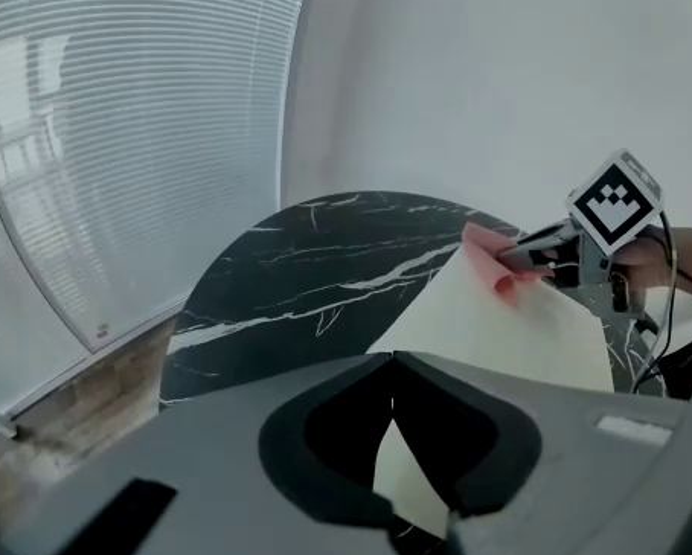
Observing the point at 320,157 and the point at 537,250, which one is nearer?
the point at 537,250

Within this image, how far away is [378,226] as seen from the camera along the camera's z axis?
1.375 ft

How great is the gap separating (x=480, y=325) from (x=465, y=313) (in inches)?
0.75

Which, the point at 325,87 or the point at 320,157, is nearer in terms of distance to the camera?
the point at 325,87

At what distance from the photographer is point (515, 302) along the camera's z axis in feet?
0.737

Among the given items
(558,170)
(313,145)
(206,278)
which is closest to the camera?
(206,278)

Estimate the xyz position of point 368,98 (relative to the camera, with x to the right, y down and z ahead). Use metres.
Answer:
(0.070, -0.816, 0.857)

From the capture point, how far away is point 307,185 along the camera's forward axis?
3.878 ft

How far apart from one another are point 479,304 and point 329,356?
6.37 inches

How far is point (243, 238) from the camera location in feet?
1.114

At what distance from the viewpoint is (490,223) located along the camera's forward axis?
20.18 inches

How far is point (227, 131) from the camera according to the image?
750 mm

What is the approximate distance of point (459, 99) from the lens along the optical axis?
0.623 m

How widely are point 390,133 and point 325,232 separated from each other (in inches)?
31.01

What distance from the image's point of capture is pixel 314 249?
0.346 meters

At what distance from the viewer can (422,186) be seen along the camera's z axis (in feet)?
2.995

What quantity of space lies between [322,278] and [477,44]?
3.121ft

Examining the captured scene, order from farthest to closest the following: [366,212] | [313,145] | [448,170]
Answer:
1. [313,145]
2. [448,170]
3. [366,212]

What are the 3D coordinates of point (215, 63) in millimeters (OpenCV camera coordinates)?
(-487, -683, 546)

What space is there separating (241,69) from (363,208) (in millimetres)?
753

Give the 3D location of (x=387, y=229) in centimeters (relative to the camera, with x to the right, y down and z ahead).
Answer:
(7.7, -8.9, 41.7)

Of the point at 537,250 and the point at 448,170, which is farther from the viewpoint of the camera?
the point at 448,170

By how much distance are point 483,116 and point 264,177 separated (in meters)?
0.968
